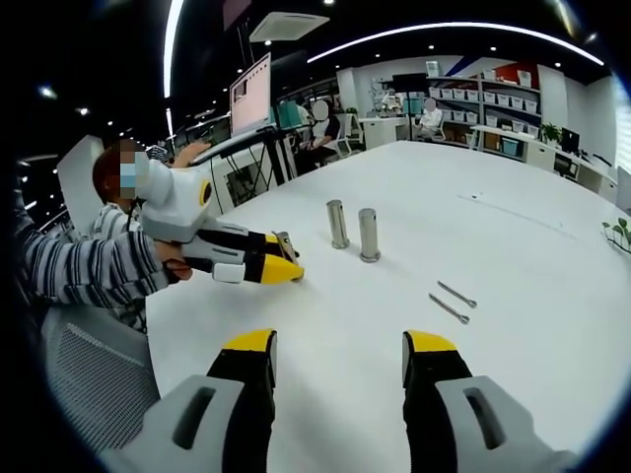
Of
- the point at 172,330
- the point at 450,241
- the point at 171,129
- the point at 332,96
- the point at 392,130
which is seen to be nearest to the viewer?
the point at 172,330

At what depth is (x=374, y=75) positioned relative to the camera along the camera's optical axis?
419.2 cm

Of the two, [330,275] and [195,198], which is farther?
[330,275]

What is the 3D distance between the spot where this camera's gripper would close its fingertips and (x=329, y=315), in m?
0.074

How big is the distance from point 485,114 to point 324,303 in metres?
5.019

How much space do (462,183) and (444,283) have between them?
34.5cm

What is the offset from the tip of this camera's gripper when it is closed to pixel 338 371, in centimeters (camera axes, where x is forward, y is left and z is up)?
(2.3, -0.4, -4.5)

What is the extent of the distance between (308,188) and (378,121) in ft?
9.898

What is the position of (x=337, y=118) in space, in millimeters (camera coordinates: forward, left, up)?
(2271, -111, 1519)

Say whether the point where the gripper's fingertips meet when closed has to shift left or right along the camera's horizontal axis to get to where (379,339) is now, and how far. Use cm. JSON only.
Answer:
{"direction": "right", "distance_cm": 4.0}

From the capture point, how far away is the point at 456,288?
0.629 feet

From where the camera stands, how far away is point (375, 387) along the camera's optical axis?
13.0 cm

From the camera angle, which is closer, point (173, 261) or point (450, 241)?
point (173, 261)

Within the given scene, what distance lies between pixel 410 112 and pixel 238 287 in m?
3.706

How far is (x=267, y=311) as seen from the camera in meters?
0.213

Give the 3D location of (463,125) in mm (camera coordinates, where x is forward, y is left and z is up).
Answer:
(3372, -2987, 2558)

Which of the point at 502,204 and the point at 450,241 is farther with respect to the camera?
the point at 502,204

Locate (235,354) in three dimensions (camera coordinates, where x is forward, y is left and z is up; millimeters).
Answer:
(78, 43, -52)

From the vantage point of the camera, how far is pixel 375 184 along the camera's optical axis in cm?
46.8

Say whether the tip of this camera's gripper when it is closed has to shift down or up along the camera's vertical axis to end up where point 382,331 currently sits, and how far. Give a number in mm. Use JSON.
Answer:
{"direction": "down", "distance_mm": 20}

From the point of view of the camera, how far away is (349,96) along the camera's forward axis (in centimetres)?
475.0

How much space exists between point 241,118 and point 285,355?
76.0 cm

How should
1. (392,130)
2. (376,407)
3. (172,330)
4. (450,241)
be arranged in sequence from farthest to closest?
(392,130), (450,241), (172,330), (376,407)

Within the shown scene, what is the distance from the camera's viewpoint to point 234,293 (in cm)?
24.4

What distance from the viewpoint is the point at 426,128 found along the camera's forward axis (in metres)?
3.005

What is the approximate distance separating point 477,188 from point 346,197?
31.3cm

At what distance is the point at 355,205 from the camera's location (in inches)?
15.34
